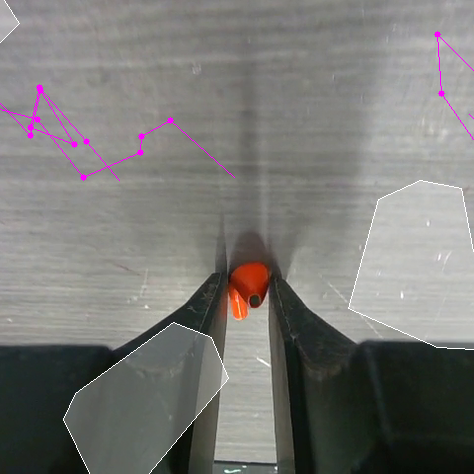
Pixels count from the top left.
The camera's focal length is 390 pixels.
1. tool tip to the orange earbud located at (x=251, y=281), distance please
About 0.9 cm
